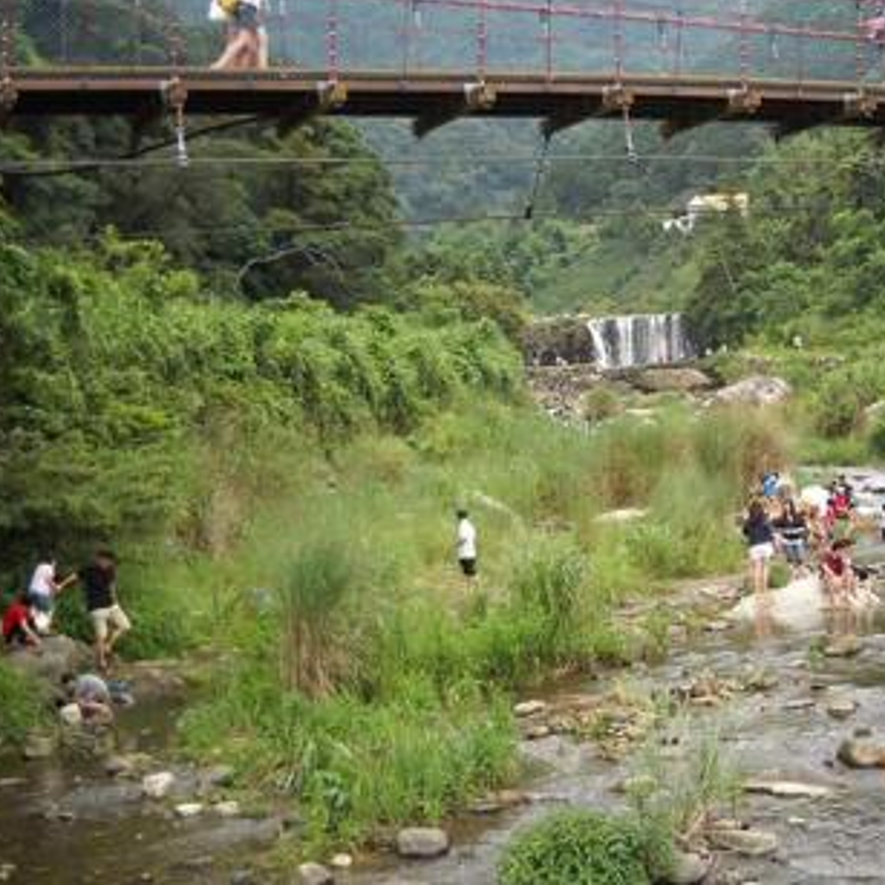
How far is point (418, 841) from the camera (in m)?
9.18
